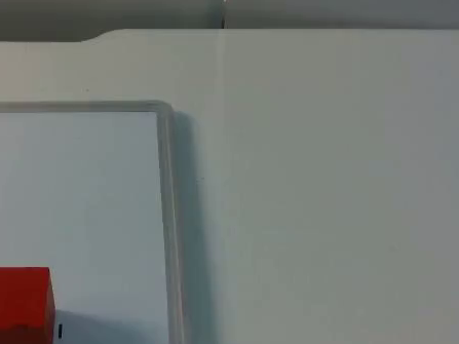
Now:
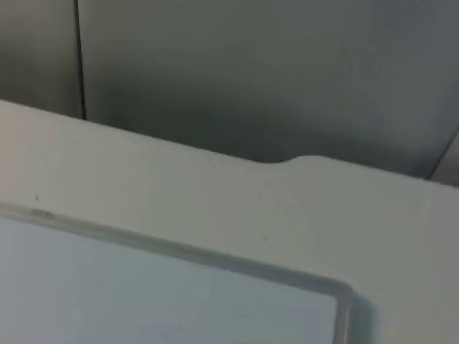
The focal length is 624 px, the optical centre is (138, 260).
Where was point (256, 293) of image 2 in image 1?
[85, 122]
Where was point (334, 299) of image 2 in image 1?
[153, 113]
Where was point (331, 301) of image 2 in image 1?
[151, 115]
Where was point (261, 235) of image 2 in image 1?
[83, 86]
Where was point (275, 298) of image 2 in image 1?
[103, 122]
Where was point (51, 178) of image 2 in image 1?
out of view
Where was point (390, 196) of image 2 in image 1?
[189, 42]
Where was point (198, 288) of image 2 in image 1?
[33, 128]
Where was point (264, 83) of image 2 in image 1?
out of view
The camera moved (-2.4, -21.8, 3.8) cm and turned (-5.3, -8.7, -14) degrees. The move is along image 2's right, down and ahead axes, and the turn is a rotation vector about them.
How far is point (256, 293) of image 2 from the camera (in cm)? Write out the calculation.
In image 1: (85, 122)
Lens distortion: small
Corrected for the turn = (85, 122) rotated by (5.3, 8.7, 14) degrees = (222, 63)
Parallax in y = 63 − 293 = -230 px
Pixels from centre = 63 − 260 = -197 px
Depth = (focal length × move down − pixels from centre × move ahead) ÷ parallax = (624 × (-21.8) − (-197) × 3.8) ÷ (-230) = (-13603.2 − (-748.6)) ÷ (-230) = -12854.6 ÷ (-230) = 55.9 cm
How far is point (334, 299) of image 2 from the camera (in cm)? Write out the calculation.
In image 1: (153, 113)
Lens distortion: small
Corrected for the turn = (153, 113) rotated by (5.3, 8.7, 14) degrees = (294, 68)
Parallax in y = 68 − 299 = -231 px
Pixels from centre = 68 − 260 = -192 px
Depth = (focal length × move down − pixels from centre × move ahead) ÷ parallax = (624 × (-21.8) − (-192) × 3.8) ÷ (-231) = (-13603.2 − (-729.6)) ÷ (-231) = -12873.6 ÷ (-231) = 55.7 cm
